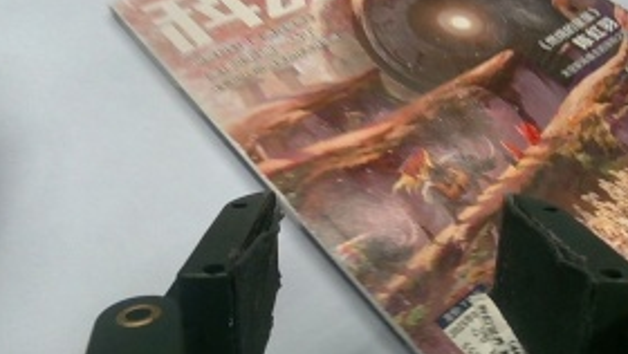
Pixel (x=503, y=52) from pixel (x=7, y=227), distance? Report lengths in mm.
199 mm
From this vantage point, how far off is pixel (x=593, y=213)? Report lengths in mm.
156 mm
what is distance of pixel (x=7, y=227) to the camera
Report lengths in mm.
159 mm
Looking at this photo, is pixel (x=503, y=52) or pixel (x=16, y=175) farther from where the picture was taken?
Pixel (x=503, y=52)
